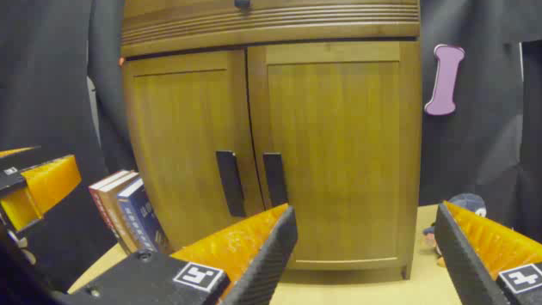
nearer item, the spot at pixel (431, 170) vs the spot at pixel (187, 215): the spot at pixel (187, 215)
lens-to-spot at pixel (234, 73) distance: 43.2 centimeters
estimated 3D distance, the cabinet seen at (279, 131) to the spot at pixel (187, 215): 31.0 centimeters
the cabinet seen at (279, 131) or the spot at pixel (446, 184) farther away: the spot at pixel (446, 184)
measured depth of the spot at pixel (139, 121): 51.2 centimeters
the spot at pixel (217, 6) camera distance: 39.8 centimeters
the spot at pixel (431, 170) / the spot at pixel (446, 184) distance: 11.0 centimeters
